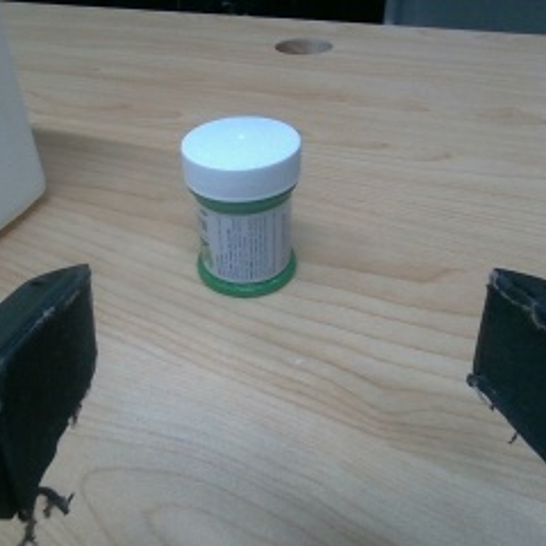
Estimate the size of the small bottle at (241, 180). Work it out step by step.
Physical span ≈ 6.5 cm
Edge pixels: (241, 117), (241, 296)
Span in the image = 296 - 117 = 179 px
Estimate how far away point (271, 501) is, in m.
0.13
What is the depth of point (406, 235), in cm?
21.1
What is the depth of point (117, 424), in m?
0.15
